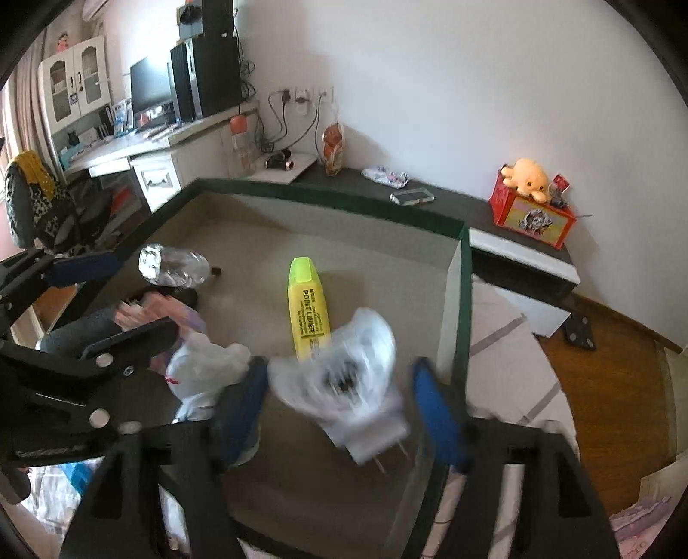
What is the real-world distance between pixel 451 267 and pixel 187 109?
3.607 feet

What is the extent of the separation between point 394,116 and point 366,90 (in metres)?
0.156

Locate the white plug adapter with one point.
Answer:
(344, 387)

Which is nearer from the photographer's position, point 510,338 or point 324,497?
point 324,497

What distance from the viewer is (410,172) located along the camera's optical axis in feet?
3.316

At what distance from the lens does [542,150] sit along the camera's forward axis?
696 mm

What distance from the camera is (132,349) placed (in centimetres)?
8.7

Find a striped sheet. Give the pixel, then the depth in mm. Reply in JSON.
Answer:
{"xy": [503, 357], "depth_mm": 169}

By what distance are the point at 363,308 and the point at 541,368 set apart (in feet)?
0.509

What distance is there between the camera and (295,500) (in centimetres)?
11.1

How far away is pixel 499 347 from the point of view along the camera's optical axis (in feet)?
0.572

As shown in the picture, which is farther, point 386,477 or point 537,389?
point 537,389

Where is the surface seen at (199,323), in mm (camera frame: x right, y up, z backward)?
(-88, -18, -152)

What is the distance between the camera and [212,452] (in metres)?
0.060

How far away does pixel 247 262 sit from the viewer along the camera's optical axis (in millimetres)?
229

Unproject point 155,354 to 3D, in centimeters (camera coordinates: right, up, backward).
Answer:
(-8.4, -2.8, -9.9)

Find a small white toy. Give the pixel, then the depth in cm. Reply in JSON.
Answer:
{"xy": [202, 370], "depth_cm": 11.4}

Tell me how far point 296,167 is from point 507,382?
3.522 ft

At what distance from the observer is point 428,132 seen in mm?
854

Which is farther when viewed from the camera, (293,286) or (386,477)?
(293,286)
